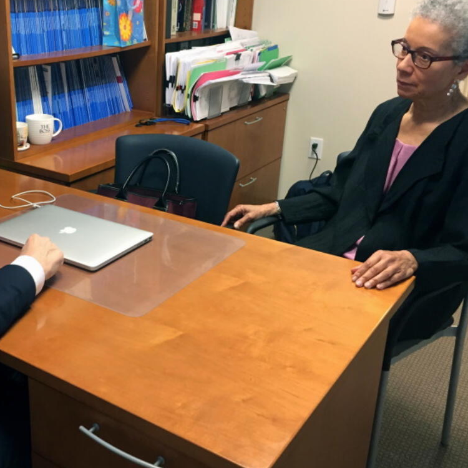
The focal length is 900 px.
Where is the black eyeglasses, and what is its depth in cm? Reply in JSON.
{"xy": [415, 54], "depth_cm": 205.8}
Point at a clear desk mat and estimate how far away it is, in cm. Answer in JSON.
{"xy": [141, 263], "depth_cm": 187.4}
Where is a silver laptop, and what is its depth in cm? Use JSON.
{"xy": [72, 234], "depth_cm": 195.9}
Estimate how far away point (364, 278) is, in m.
1.80
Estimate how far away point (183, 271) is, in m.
1.84
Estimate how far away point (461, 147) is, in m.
2.02
